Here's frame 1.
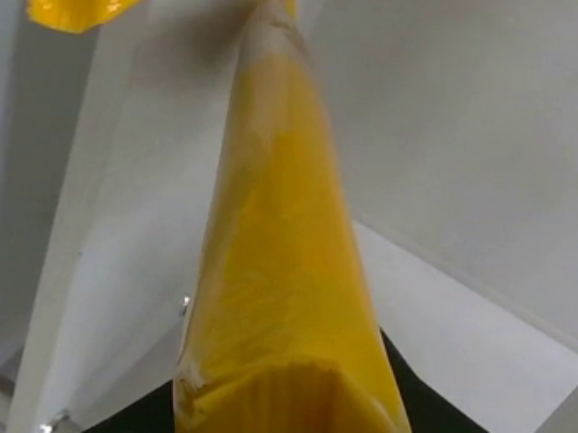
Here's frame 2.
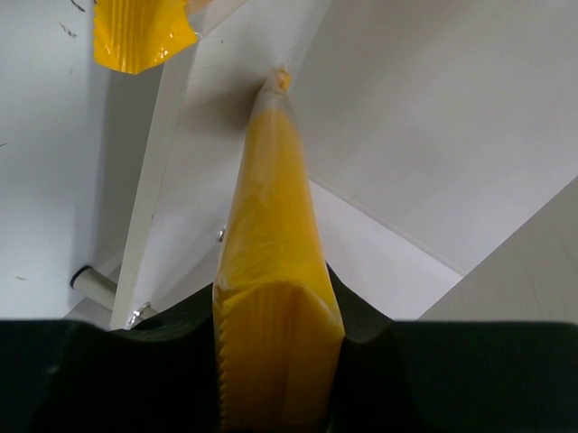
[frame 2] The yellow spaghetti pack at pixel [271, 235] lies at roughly 0.09 m from the camera.
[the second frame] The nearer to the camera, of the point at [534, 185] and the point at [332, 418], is the point at [332, 418].
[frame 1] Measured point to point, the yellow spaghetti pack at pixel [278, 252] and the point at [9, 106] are 0.25 m apart.
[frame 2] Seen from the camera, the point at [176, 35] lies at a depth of 0.10 m.
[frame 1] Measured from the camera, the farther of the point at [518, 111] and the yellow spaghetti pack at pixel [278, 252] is the point at [518, 111].
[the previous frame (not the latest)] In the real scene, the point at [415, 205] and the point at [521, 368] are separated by 0.18 m, point to point.
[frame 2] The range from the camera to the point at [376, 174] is 0.57 m.
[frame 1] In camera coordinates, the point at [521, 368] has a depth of 0.60 m.
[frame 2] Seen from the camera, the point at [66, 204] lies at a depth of 0.26 m.
